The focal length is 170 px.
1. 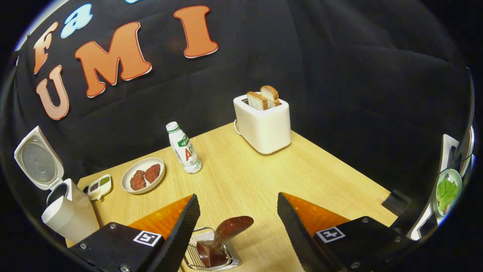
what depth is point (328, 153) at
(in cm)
44.7 cm, roughly.
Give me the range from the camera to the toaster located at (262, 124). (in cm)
Maybe 44.9 cm.
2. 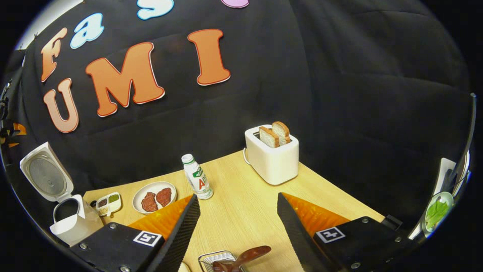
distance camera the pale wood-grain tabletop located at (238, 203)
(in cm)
48.7 cm or so.
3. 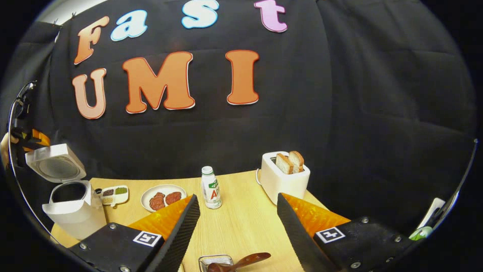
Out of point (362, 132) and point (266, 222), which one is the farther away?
point (362, 132)
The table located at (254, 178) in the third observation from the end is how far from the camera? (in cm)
The depth is 44.2 cm.
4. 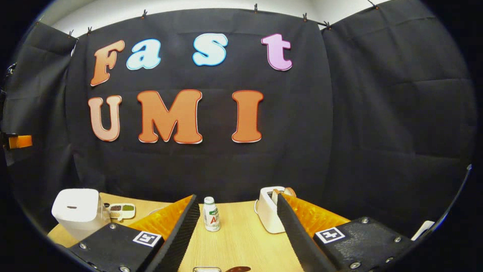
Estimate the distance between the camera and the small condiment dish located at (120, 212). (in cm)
Estimated at 57.5 cm.
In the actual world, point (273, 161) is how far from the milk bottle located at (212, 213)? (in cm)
Best guess: 48.8 cm.
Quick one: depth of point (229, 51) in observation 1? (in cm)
Maybe 65.3 cm.
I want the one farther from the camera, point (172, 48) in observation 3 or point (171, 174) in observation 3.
That would be point (171, 174) in observation 3.
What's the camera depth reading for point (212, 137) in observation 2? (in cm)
That's 79.8 cm.
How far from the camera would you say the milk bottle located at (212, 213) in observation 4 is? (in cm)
It's about 54.9 cm away.
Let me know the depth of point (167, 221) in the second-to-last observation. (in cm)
Somewhere near 9.4 cm.
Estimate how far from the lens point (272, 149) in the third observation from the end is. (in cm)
It's about 47.2 cm away.
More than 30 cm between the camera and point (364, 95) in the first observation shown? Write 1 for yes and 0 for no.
1
